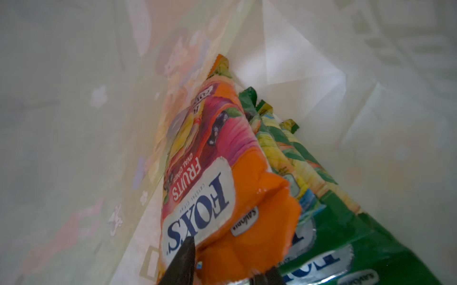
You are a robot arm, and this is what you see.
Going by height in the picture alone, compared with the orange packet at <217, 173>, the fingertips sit lower.
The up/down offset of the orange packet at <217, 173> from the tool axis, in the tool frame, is 3.4 centimeters up.
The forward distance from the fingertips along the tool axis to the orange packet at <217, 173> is 1.9 centimeters.
